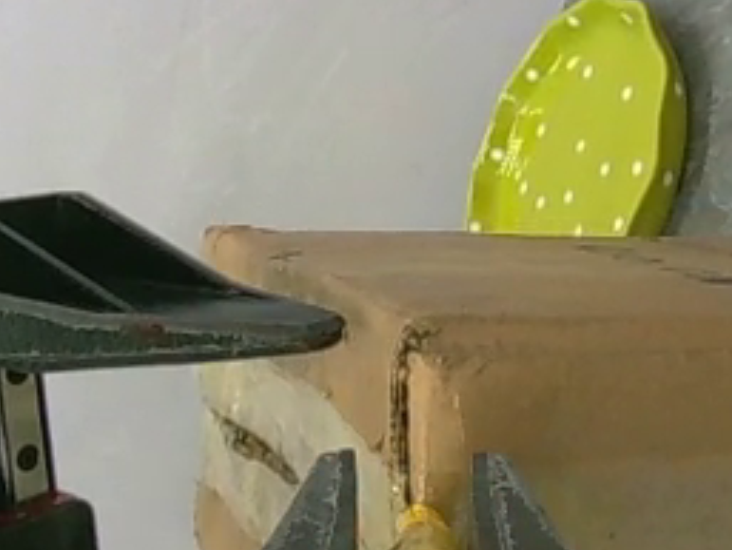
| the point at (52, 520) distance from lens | 0.25 meters |
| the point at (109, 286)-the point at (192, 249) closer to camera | the point at (109, 286) |
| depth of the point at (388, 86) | 0.73 meters |
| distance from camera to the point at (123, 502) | 0.70 meters |
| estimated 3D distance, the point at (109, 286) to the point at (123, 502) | 0.51 meters |
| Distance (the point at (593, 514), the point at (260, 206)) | 0.54 meters |
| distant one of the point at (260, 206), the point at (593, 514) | the point at (260, 206) |
